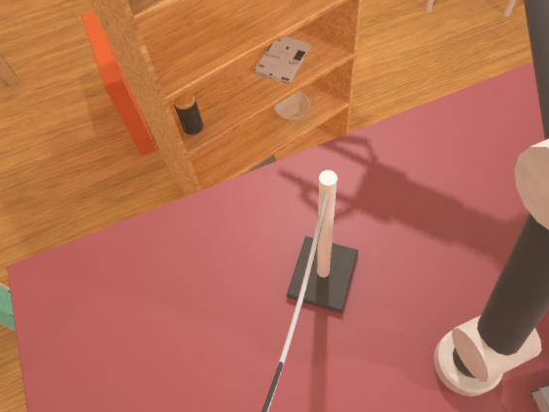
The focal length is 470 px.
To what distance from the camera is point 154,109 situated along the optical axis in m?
1.350

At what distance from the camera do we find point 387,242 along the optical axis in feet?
2.457

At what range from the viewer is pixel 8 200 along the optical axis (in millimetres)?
1964

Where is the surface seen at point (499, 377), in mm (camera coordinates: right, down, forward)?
(291, 221, 609)

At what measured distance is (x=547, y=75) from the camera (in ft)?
1.178

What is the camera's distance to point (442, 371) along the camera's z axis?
621mm

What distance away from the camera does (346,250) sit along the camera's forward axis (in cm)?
73.1

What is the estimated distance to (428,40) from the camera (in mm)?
2247

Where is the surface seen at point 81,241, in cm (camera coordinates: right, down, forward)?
(-31.6, 5.8, 78.9)

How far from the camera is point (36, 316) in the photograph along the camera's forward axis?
0.731 m

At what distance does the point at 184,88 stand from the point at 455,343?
0.901m

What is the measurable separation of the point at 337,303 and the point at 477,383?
207mm

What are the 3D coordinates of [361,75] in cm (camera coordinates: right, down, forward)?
(40.2, -60.0, 216.5)

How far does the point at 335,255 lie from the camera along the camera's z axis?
2.388 ft
